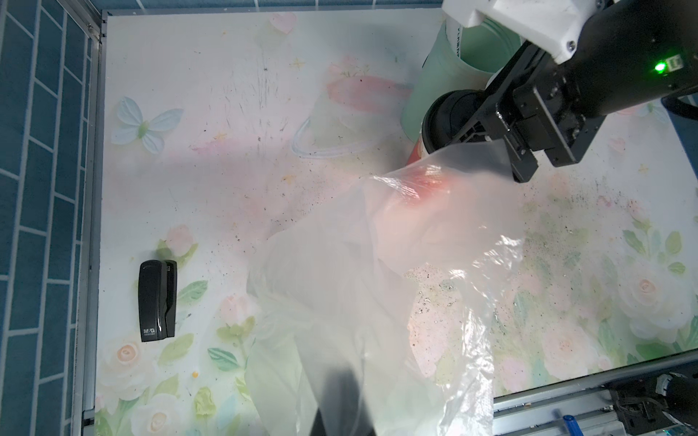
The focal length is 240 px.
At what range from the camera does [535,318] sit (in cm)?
40.9

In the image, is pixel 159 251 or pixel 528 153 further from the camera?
pixel 159 251

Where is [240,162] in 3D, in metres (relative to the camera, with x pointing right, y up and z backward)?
(-0.167, 0.110, -0.407)

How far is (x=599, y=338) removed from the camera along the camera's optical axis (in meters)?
0.41

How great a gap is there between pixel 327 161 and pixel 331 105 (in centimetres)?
10.4

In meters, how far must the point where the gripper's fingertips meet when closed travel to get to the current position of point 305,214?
0.32

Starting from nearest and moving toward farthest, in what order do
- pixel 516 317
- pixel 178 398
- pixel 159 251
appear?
pixel 178 398 < pixel 159 251 < pixel 516 317

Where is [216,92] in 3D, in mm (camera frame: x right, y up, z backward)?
(-218, 231, -428)

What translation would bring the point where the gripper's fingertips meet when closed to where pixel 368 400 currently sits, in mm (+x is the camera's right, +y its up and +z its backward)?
(17, -45, -55)

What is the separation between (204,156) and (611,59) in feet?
1.51

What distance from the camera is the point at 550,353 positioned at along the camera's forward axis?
0.40m

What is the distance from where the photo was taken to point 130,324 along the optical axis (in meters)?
0.35

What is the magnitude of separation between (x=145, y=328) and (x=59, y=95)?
1.253ft

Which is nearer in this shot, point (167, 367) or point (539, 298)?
point (167, 367)

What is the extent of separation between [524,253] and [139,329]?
620 mm

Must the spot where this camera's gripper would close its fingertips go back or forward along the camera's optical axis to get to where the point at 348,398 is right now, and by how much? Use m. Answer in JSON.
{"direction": "back", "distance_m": 0.020}

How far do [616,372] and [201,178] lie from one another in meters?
0.75

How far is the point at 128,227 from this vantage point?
37.2 centimetres

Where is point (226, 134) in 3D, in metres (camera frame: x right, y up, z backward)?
(-0.194, 0.158, -0.414)

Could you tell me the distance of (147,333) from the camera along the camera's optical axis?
1.042ft

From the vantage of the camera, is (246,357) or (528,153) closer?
(528,153)

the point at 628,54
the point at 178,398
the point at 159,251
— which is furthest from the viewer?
the point at 159,251

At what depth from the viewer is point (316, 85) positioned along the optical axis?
0.45m

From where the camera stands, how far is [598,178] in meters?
0.47

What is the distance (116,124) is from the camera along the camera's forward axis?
401mm

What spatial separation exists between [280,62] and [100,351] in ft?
1.68

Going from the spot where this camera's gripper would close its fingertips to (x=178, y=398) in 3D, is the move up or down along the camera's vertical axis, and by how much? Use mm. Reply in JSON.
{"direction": "down", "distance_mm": 159}
